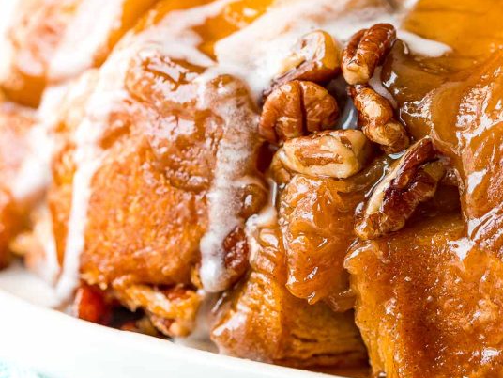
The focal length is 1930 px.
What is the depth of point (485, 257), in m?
0.314
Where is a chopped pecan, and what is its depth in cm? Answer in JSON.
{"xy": [402, 190], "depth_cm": 31.5}
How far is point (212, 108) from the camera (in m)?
0.329
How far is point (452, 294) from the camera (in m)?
0.316
